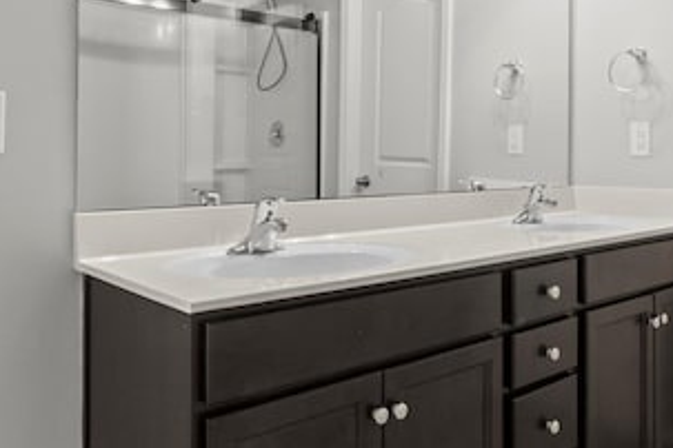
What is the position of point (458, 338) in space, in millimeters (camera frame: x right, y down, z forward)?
(259, 235, 1514)

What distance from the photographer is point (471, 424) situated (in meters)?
1.56

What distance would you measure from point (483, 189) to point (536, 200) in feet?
0.60

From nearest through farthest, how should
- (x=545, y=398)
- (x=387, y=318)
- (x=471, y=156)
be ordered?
(x=387, y=318) → (x=545, y=398) → (x=471, y=156)

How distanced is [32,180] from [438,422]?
957mm

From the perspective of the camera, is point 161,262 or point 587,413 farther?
point 587,413

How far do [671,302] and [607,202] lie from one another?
1.66 ft

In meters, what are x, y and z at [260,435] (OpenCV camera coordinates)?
(-0.12, 0.34, 1.24)

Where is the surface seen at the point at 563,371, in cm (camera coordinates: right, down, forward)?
(56, 36, 177)

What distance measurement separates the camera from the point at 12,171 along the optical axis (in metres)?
1.46

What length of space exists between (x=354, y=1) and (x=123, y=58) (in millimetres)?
710

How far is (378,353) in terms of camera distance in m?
1.38

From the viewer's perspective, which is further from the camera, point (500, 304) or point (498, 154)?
point (498, 154)

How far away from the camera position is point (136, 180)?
5.33 feet

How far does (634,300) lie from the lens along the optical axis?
2.00 m

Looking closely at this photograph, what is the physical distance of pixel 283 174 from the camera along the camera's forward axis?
188 centimetres

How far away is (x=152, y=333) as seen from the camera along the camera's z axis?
4.27 feet

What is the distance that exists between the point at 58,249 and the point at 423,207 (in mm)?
1077

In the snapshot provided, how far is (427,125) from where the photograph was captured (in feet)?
7.18

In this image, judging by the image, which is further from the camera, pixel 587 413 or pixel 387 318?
pixel 587 413

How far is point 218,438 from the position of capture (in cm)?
119

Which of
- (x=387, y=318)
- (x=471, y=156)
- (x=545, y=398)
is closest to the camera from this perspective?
(x=387, y=318)

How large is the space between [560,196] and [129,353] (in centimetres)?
174
